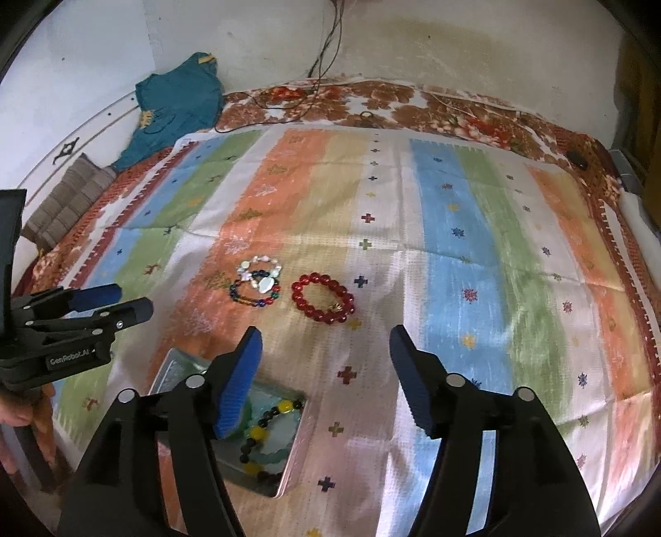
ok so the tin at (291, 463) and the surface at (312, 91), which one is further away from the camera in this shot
The surface at (312, 91).
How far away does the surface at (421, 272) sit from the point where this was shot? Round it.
About 31 centimeters.
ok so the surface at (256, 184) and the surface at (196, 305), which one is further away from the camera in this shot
The surface at (256, 184).
